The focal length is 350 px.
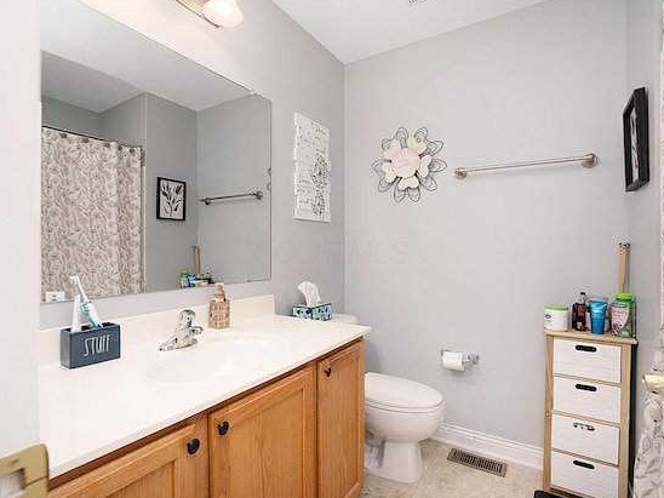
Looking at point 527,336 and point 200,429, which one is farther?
point 527,336

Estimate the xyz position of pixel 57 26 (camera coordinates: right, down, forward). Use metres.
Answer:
(-0.87, -0.71, 1.11)

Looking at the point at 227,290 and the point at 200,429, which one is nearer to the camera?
the point at 200,429

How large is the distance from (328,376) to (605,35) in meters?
2.16

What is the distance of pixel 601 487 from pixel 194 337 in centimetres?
193

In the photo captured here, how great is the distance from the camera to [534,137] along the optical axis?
196 cm

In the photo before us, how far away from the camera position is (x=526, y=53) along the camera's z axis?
6.52 ft

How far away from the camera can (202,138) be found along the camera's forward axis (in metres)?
1.56

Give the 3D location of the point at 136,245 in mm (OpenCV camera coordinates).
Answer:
(-736, -13, 1311)

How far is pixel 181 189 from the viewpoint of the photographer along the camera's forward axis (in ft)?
4.82

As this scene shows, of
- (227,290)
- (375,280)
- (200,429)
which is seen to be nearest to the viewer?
(200,429)

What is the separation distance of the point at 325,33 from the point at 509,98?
118 cm

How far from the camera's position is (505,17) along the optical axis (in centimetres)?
203

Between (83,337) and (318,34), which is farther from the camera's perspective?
(318,34)

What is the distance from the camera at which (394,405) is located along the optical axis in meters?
1.76

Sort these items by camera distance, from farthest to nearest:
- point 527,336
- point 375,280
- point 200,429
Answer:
point 375,280
point 527,336
point 200,429

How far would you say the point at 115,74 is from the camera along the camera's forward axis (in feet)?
4.15

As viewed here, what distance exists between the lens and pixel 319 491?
50.3 inches

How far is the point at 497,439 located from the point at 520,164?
159 centimetres

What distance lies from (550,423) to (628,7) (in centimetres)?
207

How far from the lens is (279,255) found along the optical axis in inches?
77.2

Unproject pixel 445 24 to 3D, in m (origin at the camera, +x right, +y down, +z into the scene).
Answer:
(0.68, -1.35, 2.13)

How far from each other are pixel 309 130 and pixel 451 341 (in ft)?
5.18
